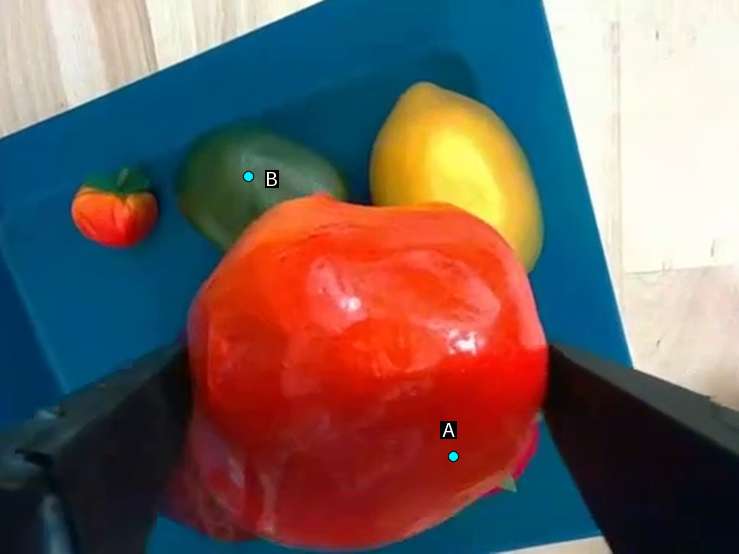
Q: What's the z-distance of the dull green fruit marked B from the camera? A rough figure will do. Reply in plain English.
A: Relative to the camera, the dull green fruit marked B sits at a depth of 17 cm.
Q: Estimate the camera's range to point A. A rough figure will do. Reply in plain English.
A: As far as I can tell, point A is 9 cm from the camera.
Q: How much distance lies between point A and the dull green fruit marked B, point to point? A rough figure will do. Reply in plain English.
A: As the crow flies, point A to the dull green fruit marked B is 12 cm.
